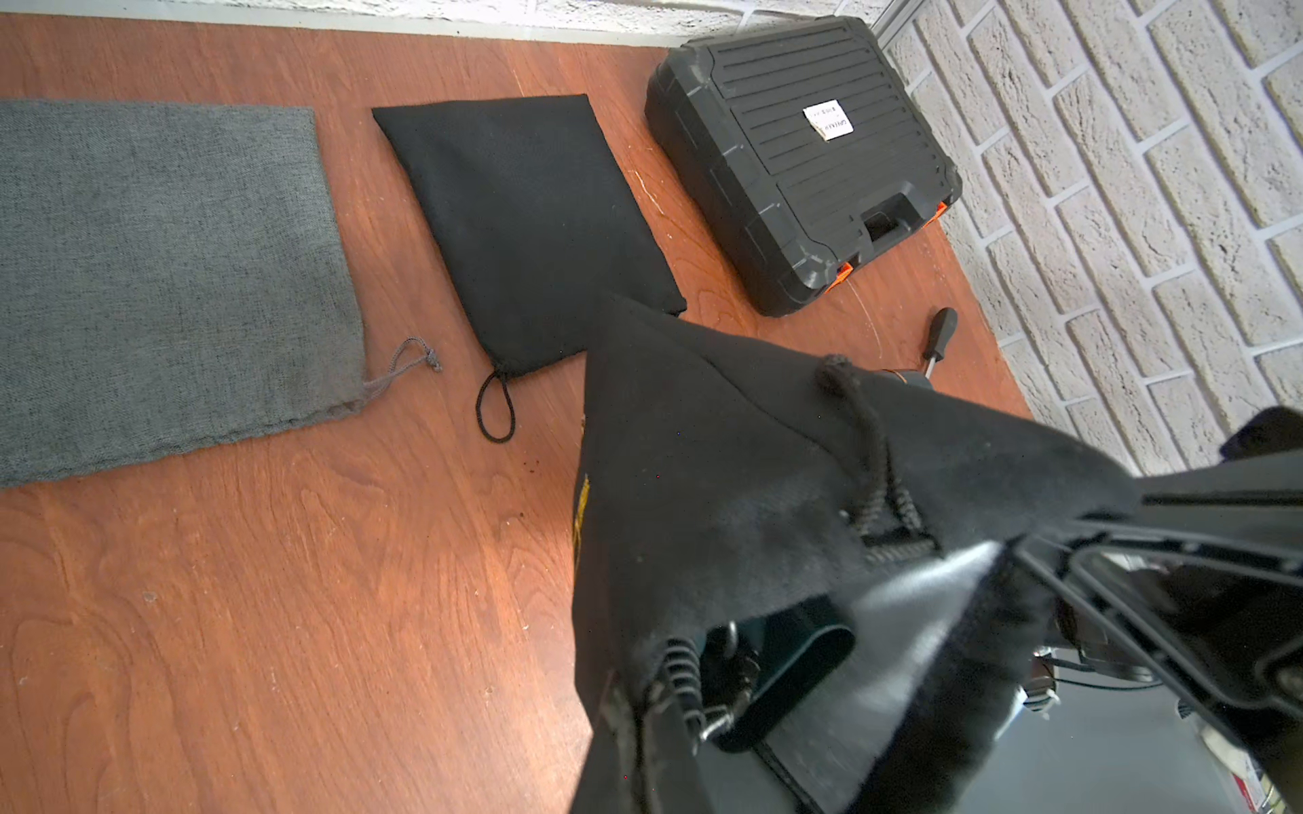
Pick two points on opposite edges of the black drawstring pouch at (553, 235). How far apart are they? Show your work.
Real span ≈ 19.2 cm
Opposite edges: (448, 272), (638, 207)
Apparent span = √((638 − 448)² + (272 − 207)²) = 201 px
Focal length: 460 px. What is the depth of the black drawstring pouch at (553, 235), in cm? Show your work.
Distance = focal length × real span ÷ apparent span = 460 × 19.2 ÷ 201 = 43.9 cm
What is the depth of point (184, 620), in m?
0.270
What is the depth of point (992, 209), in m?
0.675
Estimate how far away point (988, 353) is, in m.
0.659
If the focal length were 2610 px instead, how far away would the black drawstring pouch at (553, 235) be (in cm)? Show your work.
Distance = focal length × real span ÷ apparent span = 2610 × 19.2 ÷ 201 = 249.3 cm
